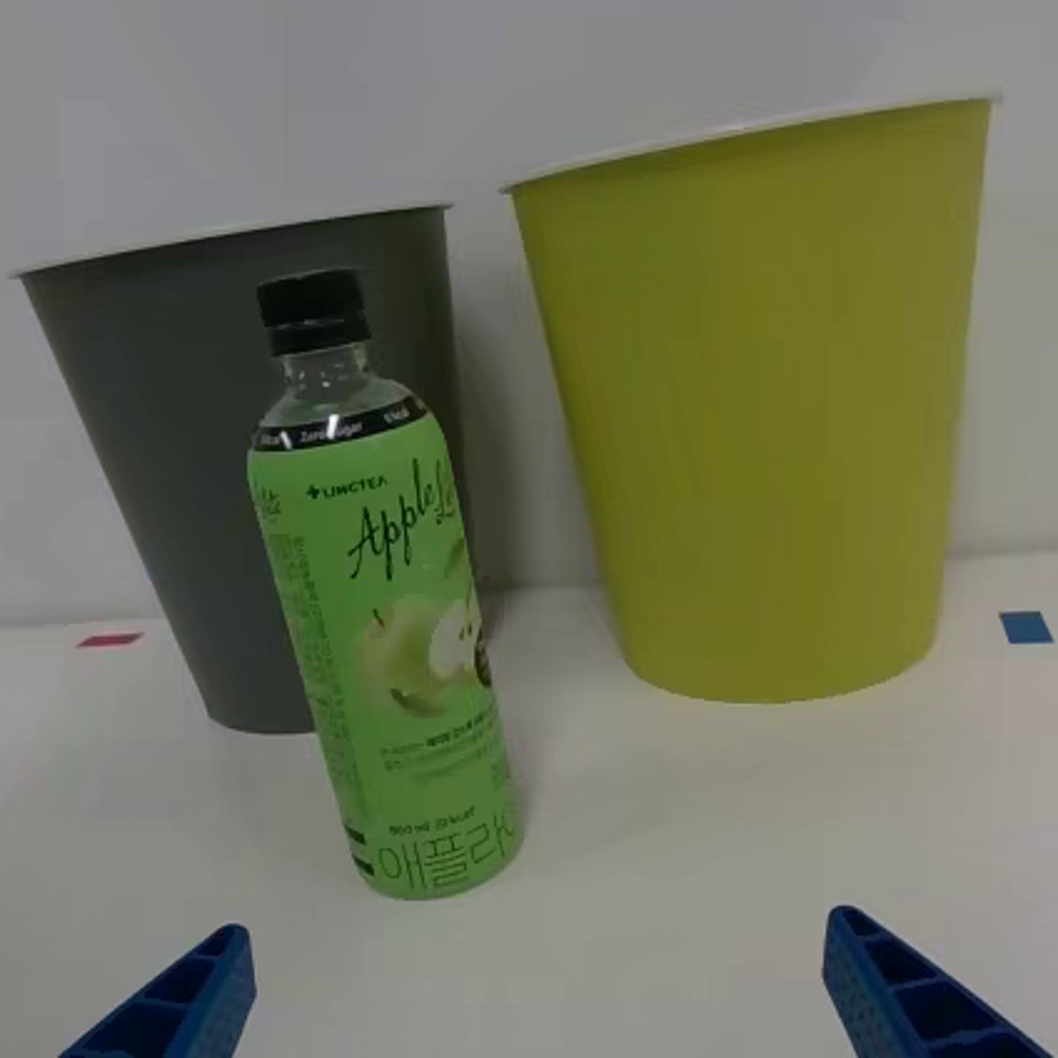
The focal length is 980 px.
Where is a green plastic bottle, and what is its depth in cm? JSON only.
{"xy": [388, 610], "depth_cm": 30.0}
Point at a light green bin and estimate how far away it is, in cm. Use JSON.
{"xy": [757, 397], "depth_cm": 37.8}
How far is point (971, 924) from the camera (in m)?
0.30
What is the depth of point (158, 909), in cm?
37.0
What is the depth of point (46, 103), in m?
0.54
